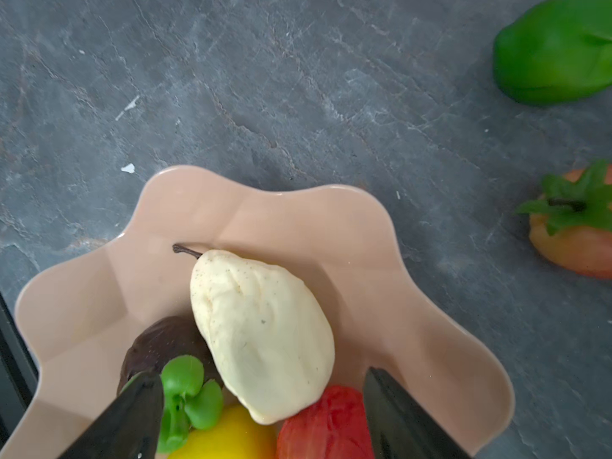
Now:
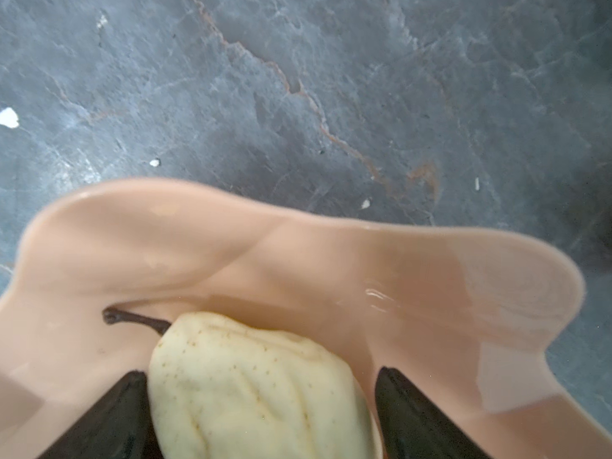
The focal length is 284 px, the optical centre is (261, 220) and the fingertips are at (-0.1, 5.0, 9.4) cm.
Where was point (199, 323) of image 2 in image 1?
[216, 253]
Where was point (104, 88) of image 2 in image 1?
[176, 152]
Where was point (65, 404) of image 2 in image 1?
[137, 319]
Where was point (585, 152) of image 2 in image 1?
[476, 172]
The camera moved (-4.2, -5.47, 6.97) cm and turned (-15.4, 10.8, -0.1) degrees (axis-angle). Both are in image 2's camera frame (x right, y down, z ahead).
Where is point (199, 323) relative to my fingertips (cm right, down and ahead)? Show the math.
In image 1: (216, 253)
Lens distortion: small
With the camera's turn undone = (216, 253) rotated by (15.4, -10.8, 0.1) degrees = (158, 176)
Shift in y = 176 - 323 = -147 px
Pixels from centre = 176 - 220 = -44 px
Depth = (focal length * move down - pixels from centre * move ahead) / shift = (284 * (-5.47) - (-44) * 6.97) / (-147) = (-1553.48 - (-306.68)) / (-147) = -1246.8 / (-147) = 8.5 cm
Right of the camera ~ -1.8 cm
Down from the camera ~ 2.8 cm
Offset = (right, down, depth) - fingertips = (-1.8, 2.8, 8.5) - (-0.1, 5.0, 9.4) = (-1.7, -2.2, -0.9) cm
Between the fingers? no
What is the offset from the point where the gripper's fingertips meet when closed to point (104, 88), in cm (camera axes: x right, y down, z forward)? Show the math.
In image 1: (176, 152)
Lens distortion: small
With the camera's turn undone = (176, 152) rotated by (15.4, -10.8, 0.1) degrees = (99, 53)
Shift in y = 53 - 88 = -35 px
Pixels from centre = 53 - 220 = -167 px
Depth = (focal length * move down - pixels from centre * move ahead) / shift = (284 * (-5.47) - (-167) * 6.97) / (-35) = (-1553.48 - (-1163.99)) / (-35) = -389.49 / (-35) = 11.1 cm
Right of the camera ~ -6.1 cm
Down from the camera ~ -4.8 cm
Offset = (right, down, depth) - fingertips = (-6.1, -4.8, 11.1) - (-0.1, 5.0, 9.4) = (-6.0, -9.8, 1.7) cm
Between the fingers? no
